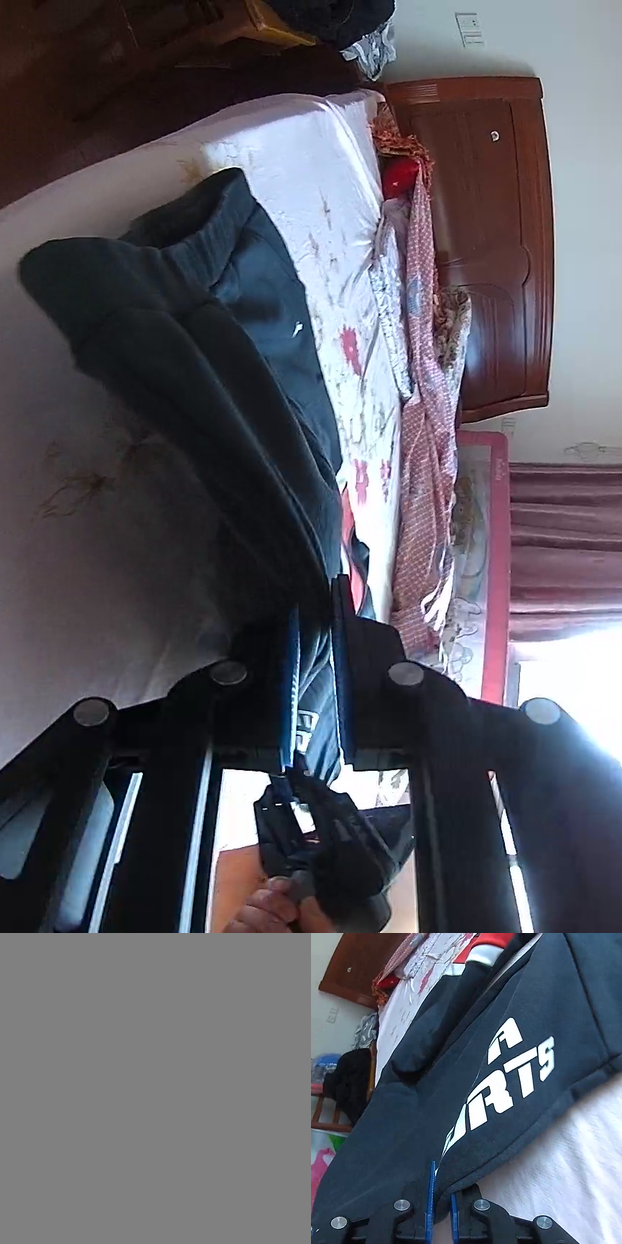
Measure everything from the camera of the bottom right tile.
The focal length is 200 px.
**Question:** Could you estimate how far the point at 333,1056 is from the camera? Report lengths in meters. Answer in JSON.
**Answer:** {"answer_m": 1.135}

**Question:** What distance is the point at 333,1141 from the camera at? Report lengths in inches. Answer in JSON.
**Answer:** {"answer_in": 47.1}

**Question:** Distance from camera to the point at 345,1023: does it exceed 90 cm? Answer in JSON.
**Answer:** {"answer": true}

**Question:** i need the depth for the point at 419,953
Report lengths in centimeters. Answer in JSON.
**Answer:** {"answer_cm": 86.7}

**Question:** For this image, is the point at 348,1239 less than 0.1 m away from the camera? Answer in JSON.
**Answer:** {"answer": true}

